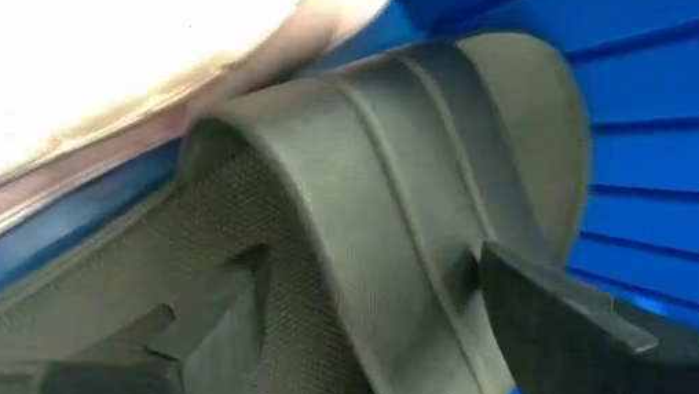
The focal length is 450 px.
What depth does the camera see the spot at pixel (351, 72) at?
roughly 112 millimetres
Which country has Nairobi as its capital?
Kenya
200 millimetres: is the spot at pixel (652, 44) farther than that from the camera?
no
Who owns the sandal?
Can't tell from the photo.
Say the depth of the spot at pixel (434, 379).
roughly 109 millimetres
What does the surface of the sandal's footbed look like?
It has a fine, bumpy texture.
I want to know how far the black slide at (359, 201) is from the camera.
roughly 101 millimetres
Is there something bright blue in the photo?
Yes, there is.
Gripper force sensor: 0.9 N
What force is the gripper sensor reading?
The gripper force sensor reads 0.9 N.
